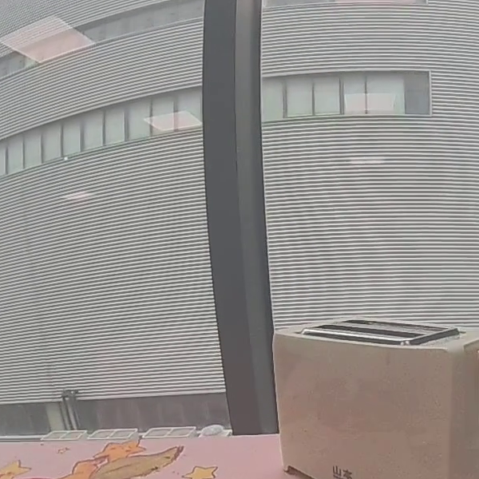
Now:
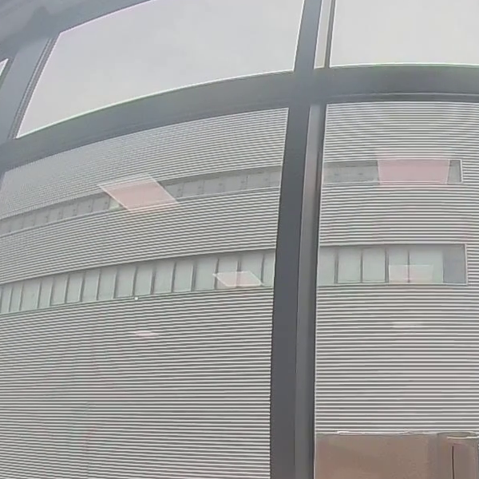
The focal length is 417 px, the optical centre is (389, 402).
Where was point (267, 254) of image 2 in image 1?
[202, 89]
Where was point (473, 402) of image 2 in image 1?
[463, 266]
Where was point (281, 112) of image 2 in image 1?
out of view
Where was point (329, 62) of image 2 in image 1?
out of view
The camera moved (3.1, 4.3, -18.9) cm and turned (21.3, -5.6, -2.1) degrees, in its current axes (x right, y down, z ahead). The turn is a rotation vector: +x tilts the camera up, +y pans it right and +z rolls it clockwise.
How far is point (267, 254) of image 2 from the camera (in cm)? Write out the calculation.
Same point in image 1: (202, 89)
Lens distortion: too large to triangulate
Depth by eye ≈ 117.1 cm
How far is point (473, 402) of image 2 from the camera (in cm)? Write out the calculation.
Same point in image 1: (463, 266)
Lens distortion: too large to triangulate
Depth by eye ≈ 105.6 cm
